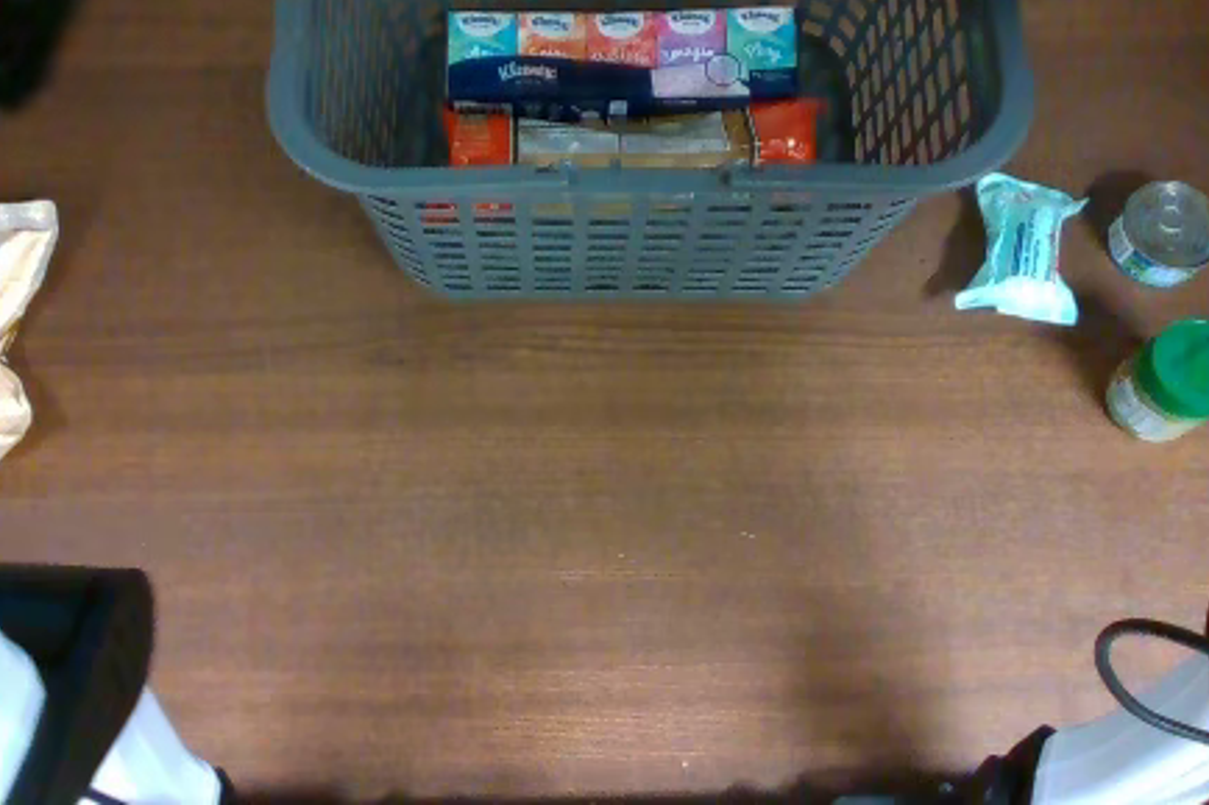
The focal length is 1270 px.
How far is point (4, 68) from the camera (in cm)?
44.3
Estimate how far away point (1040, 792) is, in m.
0.672
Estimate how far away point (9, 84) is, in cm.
44.7
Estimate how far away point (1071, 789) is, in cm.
64.9
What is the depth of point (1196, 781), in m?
0.572
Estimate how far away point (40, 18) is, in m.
0.434
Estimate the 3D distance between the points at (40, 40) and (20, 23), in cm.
0.8
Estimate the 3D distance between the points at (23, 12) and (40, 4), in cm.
0.7
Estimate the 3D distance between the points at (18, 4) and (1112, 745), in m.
0.593
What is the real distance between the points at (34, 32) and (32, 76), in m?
0.017
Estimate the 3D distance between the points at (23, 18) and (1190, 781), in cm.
58.3
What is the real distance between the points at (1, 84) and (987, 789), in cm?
62.1
